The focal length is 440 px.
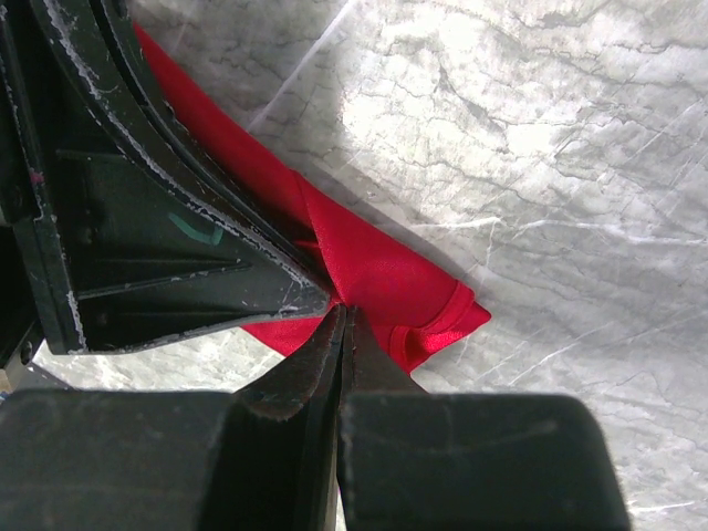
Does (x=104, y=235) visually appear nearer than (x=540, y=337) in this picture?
Yes

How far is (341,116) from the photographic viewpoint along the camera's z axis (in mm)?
152

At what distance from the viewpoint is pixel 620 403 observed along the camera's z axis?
17.0 cm

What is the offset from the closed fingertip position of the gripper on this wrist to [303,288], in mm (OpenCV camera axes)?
(-15, -10, 3)

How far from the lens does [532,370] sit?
0.176 metres

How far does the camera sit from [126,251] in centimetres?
12.9

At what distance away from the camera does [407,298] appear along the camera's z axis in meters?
0.151

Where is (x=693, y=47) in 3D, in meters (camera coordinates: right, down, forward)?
(0.086, -0.056, 0.112)

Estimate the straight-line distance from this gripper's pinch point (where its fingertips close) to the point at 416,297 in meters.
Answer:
0.025

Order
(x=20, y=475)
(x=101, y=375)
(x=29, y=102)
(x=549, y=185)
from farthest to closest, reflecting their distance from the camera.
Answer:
(x=101, y=375), (x=549, y=185), (x=29, y=102), (x=20, y=475)

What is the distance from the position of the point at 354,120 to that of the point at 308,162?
0.083ft

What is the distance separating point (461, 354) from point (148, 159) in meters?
0.138

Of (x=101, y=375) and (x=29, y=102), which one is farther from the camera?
(x=101, y=375)

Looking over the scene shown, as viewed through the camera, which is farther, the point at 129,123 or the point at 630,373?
the point at 630,373

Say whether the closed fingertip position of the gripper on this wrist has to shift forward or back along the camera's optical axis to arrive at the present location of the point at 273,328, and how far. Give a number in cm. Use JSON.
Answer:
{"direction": "forward", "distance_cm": 4.1}

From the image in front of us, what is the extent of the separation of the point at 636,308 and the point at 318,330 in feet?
0.365

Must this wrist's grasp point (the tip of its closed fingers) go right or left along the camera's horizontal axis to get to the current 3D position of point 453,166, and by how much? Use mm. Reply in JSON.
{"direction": "right", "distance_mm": 36}

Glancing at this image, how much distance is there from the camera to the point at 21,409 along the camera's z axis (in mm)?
33

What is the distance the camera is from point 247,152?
14.7 centimetres

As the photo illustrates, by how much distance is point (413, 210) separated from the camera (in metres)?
0.160

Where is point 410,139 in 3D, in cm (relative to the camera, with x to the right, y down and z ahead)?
(1.6, -4.2, 14.8)

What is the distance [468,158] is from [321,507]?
11.2cm

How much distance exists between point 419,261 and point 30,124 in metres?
0.113

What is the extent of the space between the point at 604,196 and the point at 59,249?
0.513ft

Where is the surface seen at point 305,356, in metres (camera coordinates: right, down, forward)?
(-0.013, 0.021, 0.098)

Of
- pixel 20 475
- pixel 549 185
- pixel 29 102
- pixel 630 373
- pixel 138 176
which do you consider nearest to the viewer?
pixel 20 475

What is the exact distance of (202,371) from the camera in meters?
0.252
